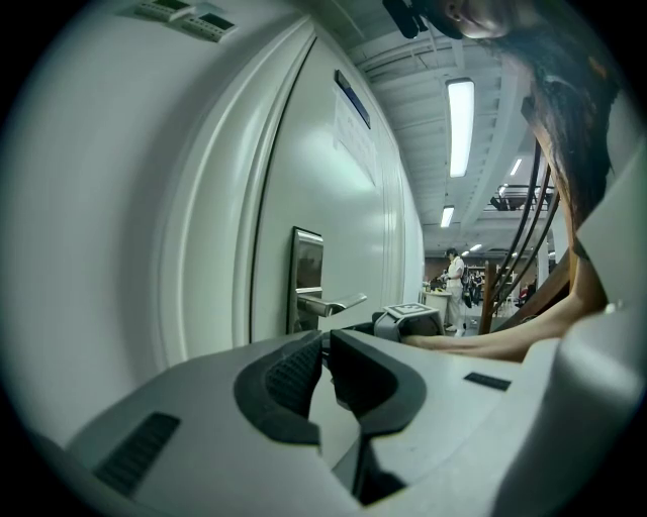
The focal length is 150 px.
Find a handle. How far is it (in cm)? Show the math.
Pixel: (308, 304)
Opposite edges: (297, 304), (354, 304)
Size in the image = 354 - 297 = 57 px
Real size ≈ 9.7 cm
Depth = focal length * real size / size in the image = 150 * 9.7 / 57 = 25.5 cm
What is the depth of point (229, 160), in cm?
14.4
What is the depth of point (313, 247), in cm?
26.9
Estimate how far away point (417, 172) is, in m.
1.860
